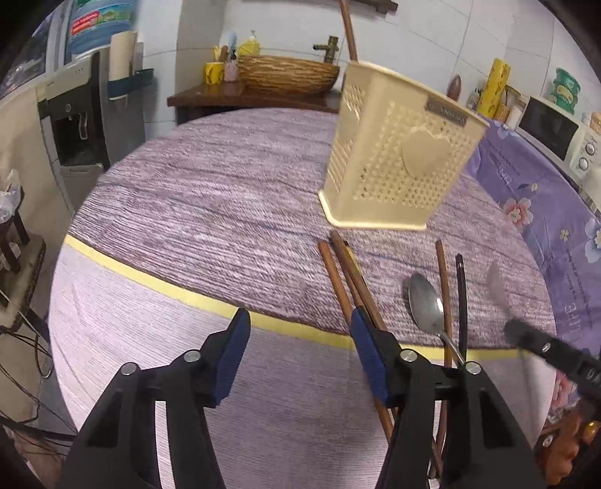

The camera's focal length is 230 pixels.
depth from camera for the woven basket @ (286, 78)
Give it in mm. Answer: 575 mm
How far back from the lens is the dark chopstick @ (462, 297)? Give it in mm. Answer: 190 mm
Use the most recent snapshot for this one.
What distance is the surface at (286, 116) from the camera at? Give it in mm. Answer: 458 mm
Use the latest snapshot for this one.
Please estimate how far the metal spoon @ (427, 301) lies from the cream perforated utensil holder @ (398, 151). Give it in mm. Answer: 129 mm
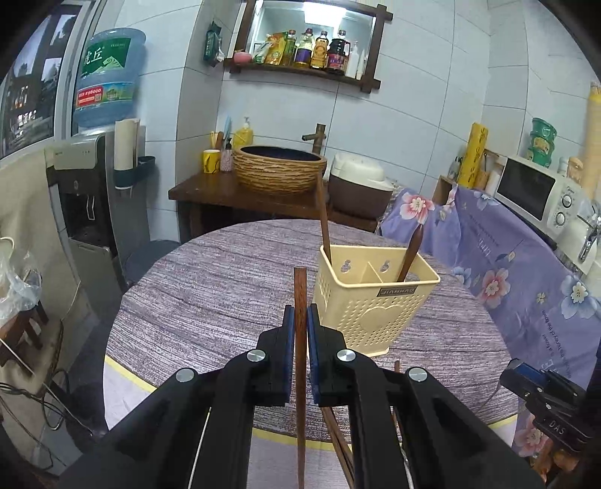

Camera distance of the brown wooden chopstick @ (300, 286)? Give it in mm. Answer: 132 mm
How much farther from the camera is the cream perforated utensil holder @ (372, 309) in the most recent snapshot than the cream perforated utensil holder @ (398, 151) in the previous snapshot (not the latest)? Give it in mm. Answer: 72 mm
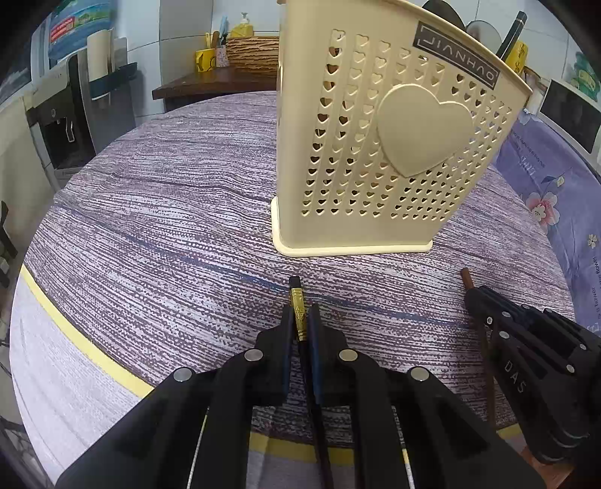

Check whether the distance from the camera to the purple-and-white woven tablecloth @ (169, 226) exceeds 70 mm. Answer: yep
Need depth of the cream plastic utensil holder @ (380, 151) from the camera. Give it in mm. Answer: 96 mm
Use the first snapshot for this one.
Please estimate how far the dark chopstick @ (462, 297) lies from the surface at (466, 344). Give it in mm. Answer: 54 mm
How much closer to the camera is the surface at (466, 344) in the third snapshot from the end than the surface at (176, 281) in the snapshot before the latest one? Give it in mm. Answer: 217 mm
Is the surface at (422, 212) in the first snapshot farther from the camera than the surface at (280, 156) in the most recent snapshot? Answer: yep
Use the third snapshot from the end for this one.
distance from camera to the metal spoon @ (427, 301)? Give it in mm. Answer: 172 mm
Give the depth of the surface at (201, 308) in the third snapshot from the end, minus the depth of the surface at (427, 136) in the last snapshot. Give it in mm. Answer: 61 mm
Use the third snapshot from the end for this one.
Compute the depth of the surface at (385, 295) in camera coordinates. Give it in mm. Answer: 183 mm
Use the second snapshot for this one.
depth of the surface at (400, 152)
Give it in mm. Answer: 1081 mm
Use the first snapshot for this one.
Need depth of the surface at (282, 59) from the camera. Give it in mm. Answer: 525 mm
